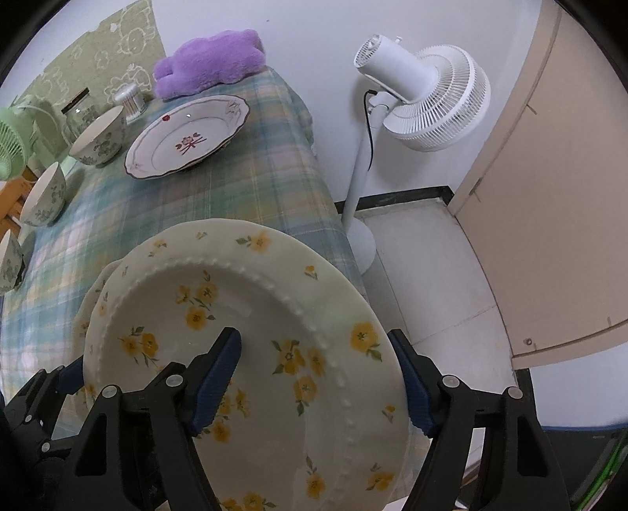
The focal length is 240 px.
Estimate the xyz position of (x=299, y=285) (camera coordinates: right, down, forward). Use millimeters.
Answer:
(-5, 7, 100)

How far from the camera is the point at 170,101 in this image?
0.344 m

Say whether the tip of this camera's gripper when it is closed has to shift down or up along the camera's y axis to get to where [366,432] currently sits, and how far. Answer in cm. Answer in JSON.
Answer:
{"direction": "down", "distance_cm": 2.6}

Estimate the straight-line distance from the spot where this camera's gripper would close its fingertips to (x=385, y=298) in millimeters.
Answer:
871

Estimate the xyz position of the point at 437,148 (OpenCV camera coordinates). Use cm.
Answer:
(25.2, -24.3, 39.6)

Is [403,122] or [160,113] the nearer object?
[160,113]

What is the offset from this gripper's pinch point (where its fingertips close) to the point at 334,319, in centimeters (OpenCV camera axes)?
(0.8, -1.7, -3.6)

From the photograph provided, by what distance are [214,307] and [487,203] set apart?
1.116m

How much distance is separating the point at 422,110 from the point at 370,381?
1.614ft

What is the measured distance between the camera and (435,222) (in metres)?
1.073

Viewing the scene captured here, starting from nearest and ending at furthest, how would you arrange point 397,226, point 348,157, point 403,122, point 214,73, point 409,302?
point 214,73
point 403,122
point 348,157
point 409,302
point 397,226

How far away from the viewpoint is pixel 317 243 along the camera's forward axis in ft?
0.660

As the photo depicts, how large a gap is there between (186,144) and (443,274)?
1.053 meters

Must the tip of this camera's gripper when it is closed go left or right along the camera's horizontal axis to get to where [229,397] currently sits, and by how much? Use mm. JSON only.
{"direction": "left", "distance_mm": 47}

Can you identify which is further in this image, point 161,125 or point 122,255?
point 161,125

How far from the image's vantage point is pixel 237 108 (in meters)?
0.253

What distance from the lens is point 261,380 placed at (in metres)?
0.113

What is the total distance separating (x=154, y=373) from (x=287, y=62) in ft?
2.044

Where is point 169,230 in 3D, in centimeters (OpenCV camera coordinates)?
(-8.1, -2.2, 12.0)

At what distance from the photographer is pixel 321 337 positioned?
92mm

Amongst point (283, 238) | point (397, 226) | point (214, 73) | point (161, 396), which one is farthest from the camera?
point (397, 226)

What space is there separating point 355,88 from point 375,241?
66.0 centimetres

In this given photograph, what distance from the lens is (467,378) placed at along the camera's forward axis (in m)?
0.785

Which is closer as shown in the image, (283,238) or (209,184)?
(283,238)

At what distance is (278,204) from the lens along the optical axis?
0.219 meters

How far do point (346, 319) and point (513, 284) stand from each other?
108.2cm

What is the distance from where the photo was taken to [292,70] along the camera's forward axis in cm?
43.5
